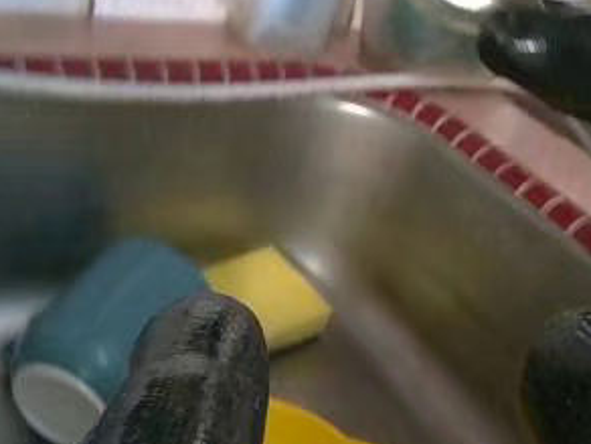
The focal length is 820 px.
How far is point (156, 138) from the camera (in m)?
0.447
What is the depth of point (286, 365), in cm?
50.6
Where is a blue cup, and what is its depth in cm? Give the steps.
Location: (71, 355)
Opposite edges: (24, 419), (167, 245)
Apparent span = √((167 - 24)² + (419 - 245)²) = 225 px
True span ≈ 11.0 cm
Distance from the camera = focal length · true span / apparent span = 820 · 11.0 / 225 = 40.1 cm
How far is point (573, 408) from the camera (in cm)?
9.1
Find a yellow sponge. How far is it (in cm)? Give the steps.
Location: (260, 278)
Opposite edges: (236, 258), (310, 338)
Apparent span = √((310 - 236)² + (338 - 258)²) = 109 px
True span ≈ 7.0 cm
Distance from the camera = focal length · true span / apparent span = 820 · 7.0 / 109 = 52.7 cm
